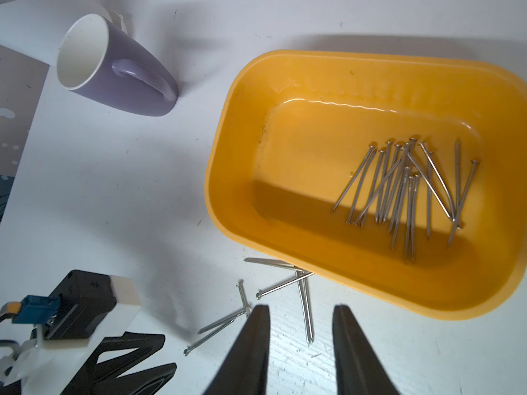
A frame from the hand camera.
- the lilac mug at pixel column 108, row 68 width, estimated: 2.9 inches
